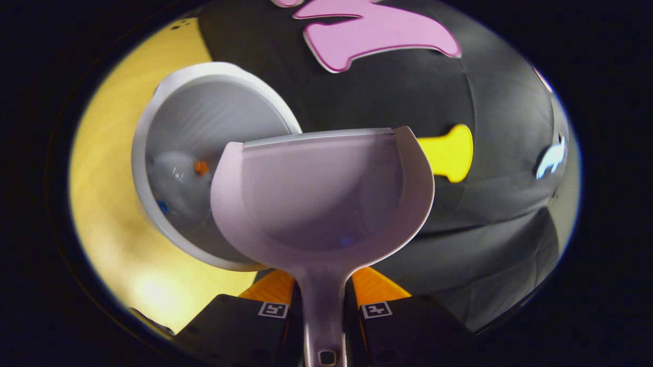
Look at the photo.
Of the point at (x=440, y=155) and the point at (x=331, y=231), which sits deeper in the scene? Return JSON.
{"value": "point at (x=440, y=155)"}

I want to know how far the point at (x=440, y=155) is from the point at (x=344, y=94). [cm] Roughly is fine. Return JSON.
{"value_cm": 26}

The point at (x=413, y=183) is less than 7.4 cm from camera, true? Return JSON.
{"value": false}

How far apart, point to point, are the point at (x=283, y=162) and the point at (x=329, y=210) in cm? Roughly is fine. Return JSON.
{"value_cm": 7}

